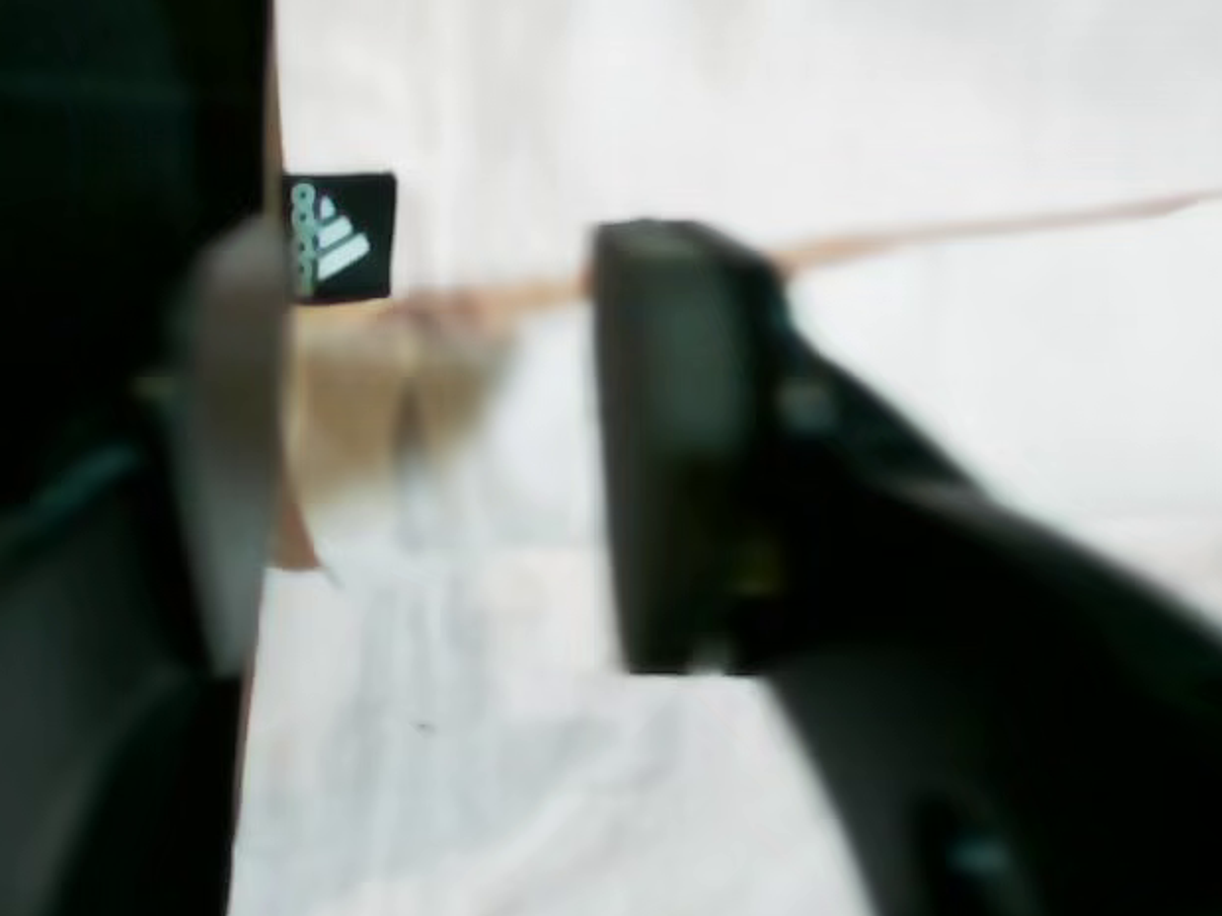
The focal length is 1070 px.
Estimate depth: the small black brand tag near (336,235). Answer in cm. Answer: 15.4 cm
